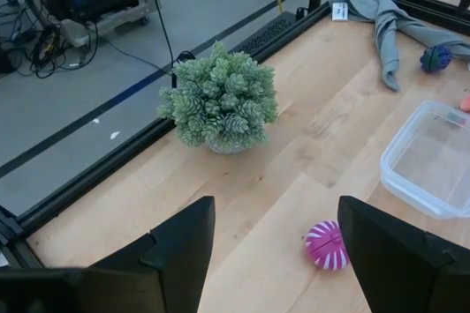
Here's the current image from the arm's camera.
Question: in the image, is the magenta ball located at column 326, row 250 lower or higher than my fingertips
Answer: In the image, the magenta ball located at column 326, row 250 appears lower than the fingertips.

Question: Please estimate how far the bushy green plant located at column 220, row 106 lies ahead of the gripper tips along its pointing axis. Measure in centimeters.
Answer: Approximately 24.1 centimeters.

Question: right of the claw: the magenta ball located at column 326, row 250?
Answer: yes

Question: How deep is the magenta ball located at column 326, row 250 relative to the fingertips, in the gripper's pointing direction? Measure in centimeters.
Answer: That'd be 16.3 centimeters.

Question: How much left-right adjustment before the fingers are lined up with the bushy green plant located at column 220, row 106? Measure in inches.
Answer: 1.9 inches to the left, roughly.

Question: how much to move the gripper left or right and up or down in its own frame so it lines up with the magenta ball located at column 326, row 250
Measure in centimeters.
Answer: The gripper should go 6.9 centimeters to the right and 14.3 centimeters down.

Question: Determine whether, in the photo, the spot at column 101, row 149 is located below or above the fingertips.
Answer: The spot at column 101, row 149 appears above the fingertips in the photo.

